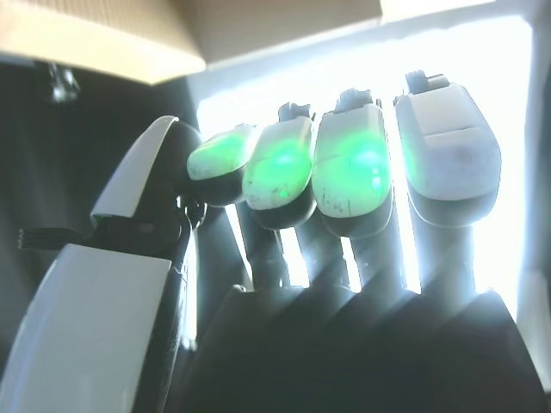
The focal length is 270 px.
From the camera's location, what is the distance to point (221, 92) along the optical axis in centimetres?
55.0

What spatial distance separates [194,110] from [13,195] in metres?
0.448

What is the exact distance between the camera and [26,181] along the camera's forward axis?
1.944ft

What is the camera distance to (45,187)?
61.6 cm

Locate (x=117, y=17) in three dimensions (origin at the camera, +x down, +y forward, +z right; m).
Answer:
(-0.125, 0.169, -0.114)

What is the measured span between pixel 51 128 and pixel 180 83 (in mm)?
364

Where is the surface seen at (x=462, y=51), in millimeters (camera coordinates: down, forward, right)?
(-242, 402, 260)

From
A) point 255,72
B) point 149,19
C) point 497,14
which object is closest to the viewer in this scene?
point 149,19

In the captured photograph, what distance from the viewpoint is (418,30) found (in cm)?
41.1

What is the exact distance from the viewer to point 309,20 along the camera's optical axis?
0.218 meters

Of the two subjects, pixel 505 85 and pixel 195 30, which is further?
pixel 505 85

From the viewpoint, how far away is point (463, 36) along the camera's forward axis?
395 millimetres

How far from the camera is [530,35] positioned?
371mm

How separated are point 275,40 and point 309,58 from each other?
0.918ft

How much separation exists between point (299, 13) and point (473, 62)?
0.336 metres

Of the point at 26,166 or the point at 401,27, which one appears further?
the point at 26,166

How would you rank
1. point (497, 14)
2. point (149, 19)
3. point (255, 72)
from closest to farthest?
point (149, 19), point (497, 14), point (255, 72)

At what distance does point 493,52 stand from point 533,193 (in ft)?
0.796

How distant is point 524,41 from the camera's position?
0.376m

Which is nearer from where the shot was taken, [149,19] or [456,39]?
[149,19]

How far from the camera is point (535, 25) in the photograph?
36.4 centimetres

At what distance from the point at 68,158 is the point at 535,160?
3.252 feet

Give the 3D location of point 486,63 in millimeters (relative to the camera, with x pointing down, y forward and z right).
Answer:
(-223, 399, 296)
